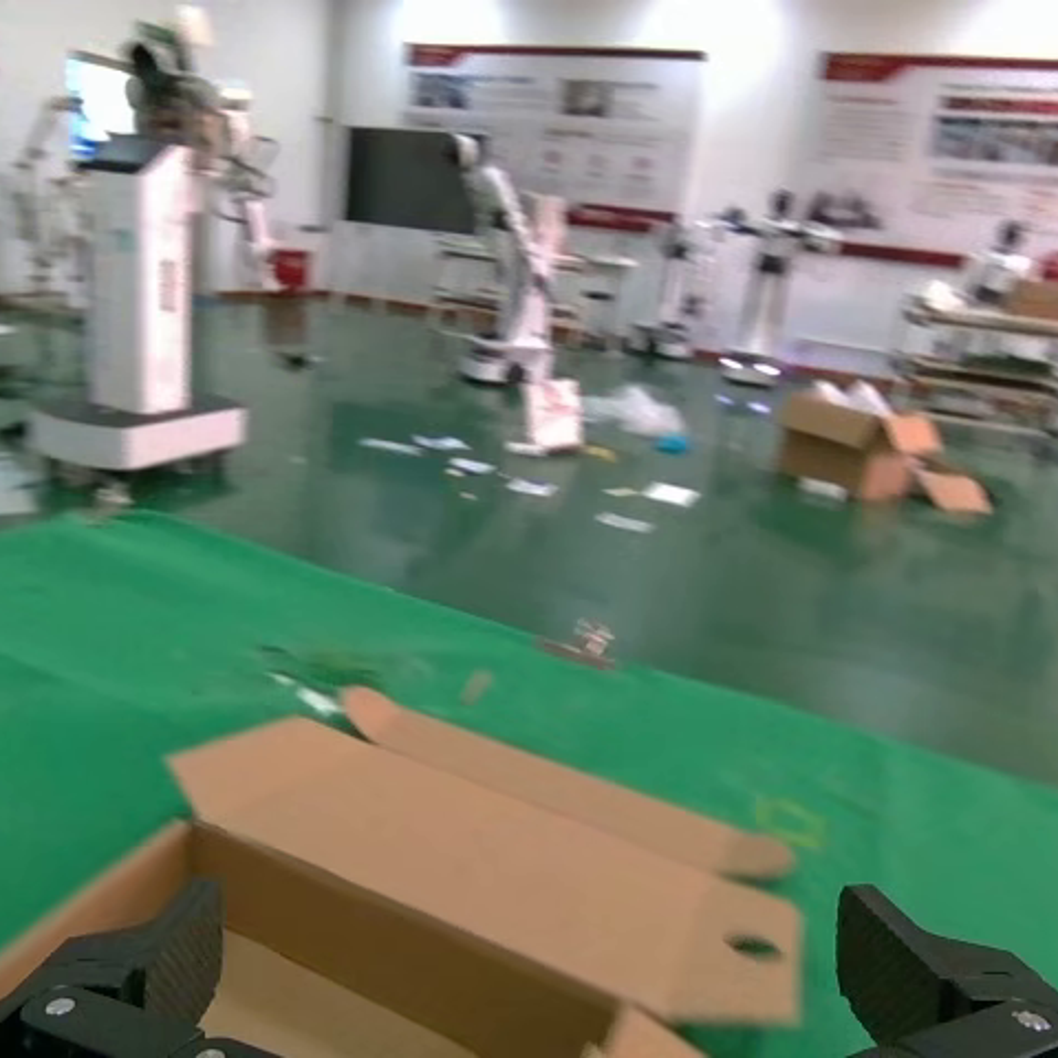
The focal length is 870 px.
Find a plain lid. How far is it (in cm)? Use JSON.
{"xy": [633, 924], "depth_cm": 41.3}
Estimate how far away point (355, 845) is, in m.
0.422
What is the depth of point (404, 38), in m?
6.708
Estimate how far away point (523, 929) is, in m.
0.381
